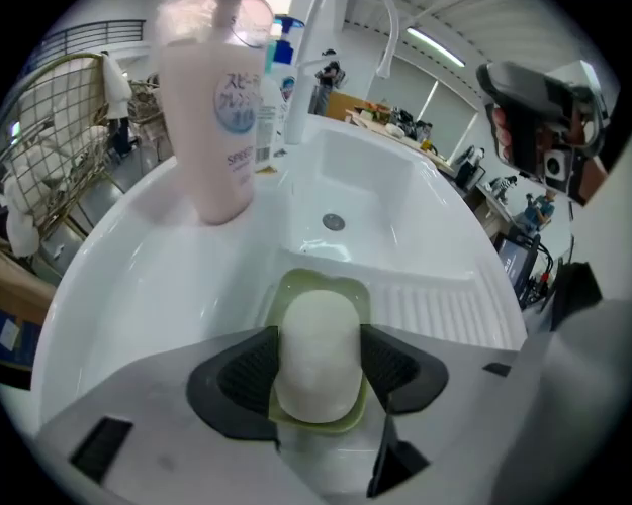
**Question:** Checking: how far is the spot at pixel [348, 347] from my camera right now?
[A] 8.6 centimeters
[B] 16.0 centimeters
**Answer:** A

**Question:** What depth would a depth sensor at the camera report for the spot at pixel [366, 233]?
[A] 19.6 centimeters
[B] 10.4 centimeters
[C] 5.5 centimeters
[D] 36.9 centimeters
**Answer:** D

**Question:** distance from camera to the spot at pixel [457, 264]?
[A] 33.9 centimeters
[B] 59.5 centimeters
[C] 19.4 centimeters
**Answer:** C

